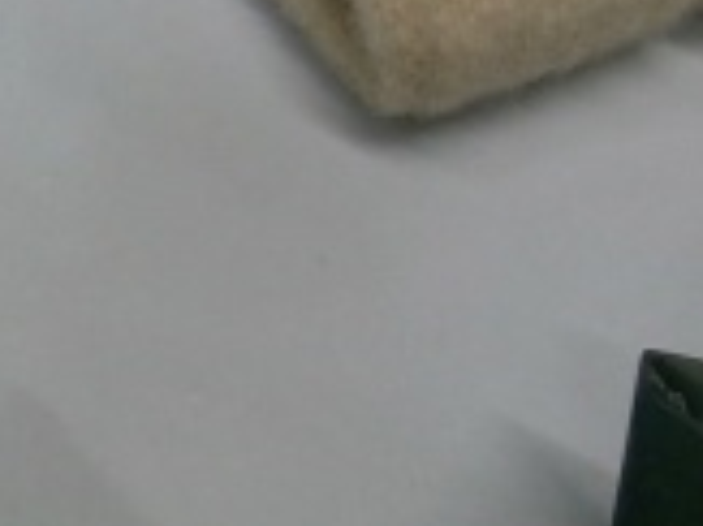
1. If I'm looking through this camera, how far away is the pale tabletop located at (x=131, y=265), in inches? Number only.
4.7
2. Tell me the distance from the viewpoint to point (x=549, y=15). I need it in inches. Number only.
5.2
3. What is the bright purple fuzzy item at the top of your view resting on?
The fuzzy item at the top is tan rather than purple, and it rests on a plain pale grey surface.
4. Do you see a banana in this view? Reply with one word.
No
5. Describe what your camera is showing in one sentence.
A mostly bare, pale grey surface with part of a tan, fuzzy, fabric-like item at the top and the corner of a dark object at the lower right.
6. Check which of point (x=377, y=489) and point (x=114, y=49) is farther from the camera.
point (x=114, y=49)
